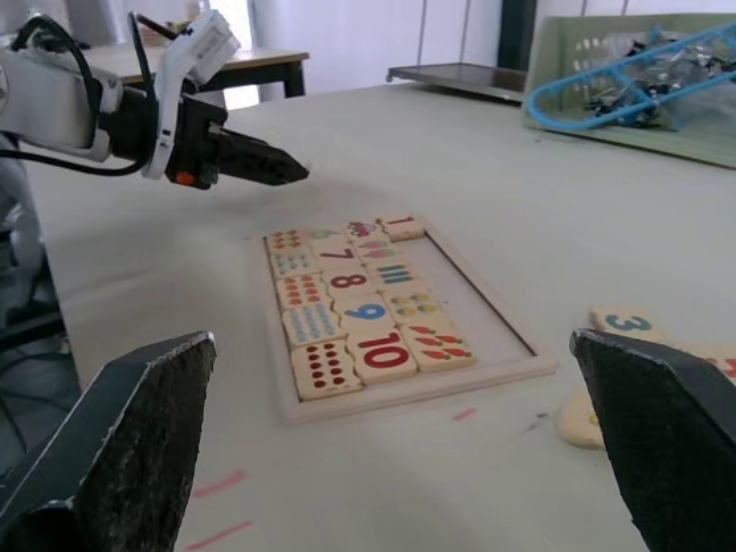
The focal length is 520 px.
From where the picture was taken, the board @ (x=430, y=331) is about 261 millimeters away.
The tile @ (x=384, y=358) is roughly 26 millimeters across.
Along the camera's viewing axis, the tile @ (x=384, y=358) is 245 millimeters out.
